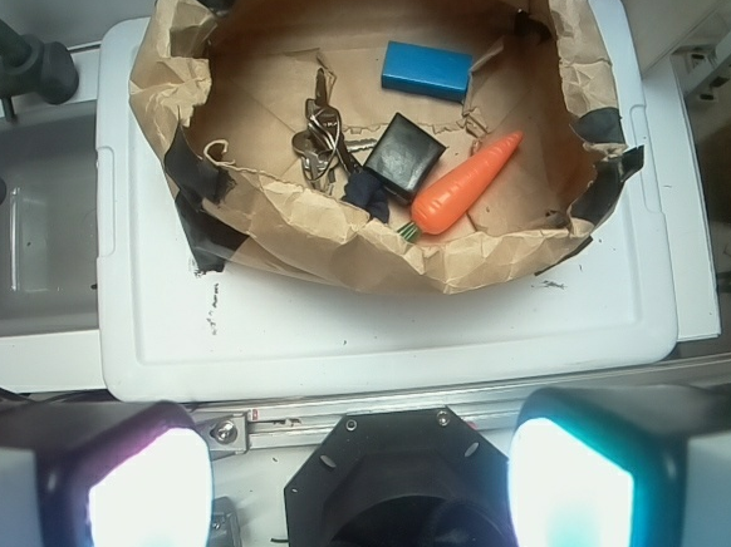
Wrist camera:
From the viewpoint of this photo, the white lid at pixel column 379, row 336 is 299 mm away.
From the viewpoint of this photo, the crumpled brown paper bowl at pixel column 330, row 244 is 188 mm away.
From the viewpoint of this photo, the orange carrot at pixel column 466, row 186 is 281 mm away.
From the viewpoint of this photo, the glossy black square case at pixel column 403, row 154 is 284 mm away.
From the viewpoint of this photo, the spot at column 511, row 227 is 294 mm away.
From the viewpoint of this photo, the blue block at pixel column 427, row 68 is 297 mm away.
